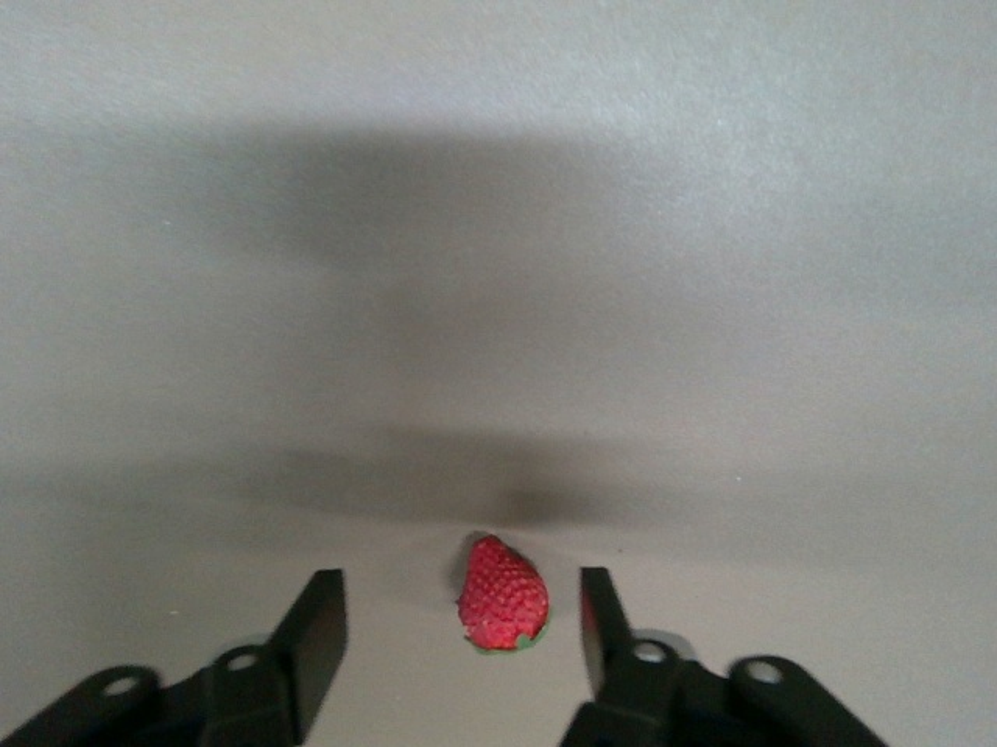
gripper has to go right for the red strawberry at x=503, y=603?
Yes.
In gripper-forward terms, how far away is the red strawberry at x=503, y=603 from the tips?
2.9cm.
